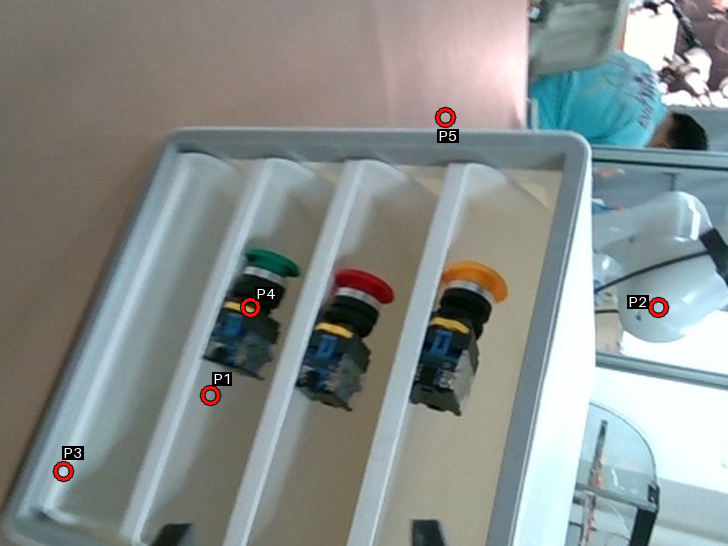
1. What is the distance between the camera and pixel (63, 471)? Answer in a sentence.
Pixel (63, 471) sits about 372 millimeters away.
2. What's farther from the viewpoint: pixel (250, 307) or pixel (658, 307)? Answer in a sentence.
It's pixel (658, 307).
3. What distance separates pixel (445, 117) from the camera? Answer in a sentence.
It's 1010 millimeters away.
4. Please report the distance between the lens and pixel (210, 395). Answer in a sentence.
It's roughly 385 millimeters from the lens.
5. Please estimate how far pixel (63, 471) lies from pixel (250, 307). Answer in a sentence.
I get 152 millimeters.
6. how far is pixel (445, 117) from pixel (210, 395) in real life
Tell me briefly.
About 734 millimeters.
